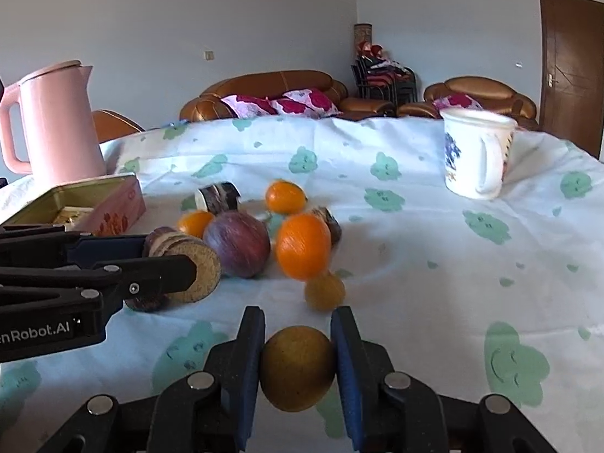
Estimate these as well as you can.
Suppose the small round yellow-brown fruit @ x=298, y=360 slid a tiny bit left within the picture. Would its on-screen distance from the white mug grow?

yes

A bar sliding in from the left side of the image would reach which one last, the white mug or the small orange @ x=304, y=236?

the white mug

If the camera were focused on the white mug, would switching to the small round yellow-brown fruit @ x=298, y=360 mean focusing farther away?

no

